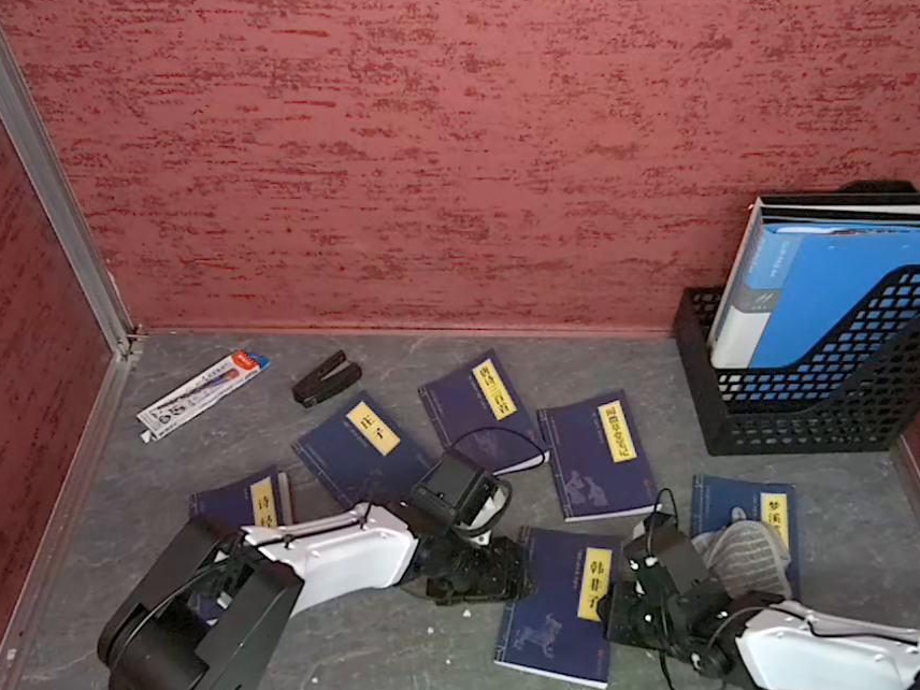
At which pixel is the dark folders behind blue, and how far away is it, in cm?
(777, 211), 94.8 cm
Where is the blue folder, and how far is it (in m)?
(788, 286), 0.958 m
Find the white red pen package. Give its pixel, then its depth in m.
(231, 370), 1.166 m
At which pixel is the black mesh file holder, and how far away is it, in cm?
(806, 393), 112.1 cm
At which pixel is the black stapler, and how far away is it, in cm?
(341, 371), 116.0 cm
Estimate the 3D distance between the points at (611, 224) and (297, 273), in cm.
46.9
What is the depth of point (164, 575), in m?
0.527
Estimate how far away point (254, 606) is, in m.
0.501
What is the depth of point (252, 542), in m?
0.540
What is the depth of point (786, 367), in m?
1.074
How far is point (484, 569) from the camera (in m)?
0.837
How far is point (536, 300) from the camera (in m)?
1.214
